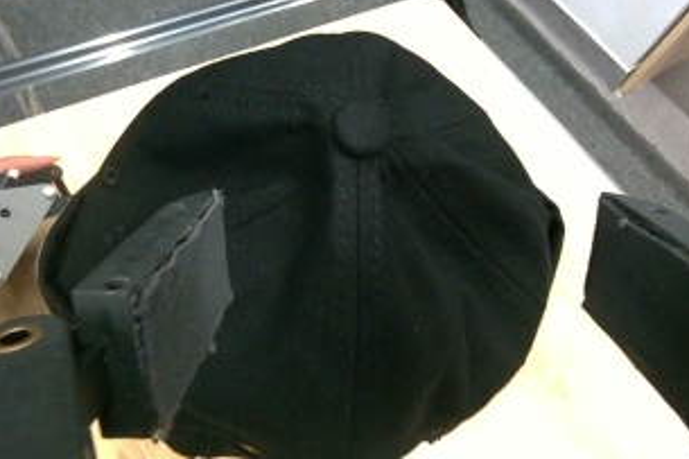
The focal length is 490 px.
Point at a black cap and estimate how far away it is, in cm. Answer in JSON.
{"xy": [394, 224], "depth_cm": 14.0}
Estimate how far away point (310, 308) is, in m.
0.138
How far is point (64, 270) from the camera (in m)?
0.182
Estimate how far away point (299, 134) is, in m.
0.144
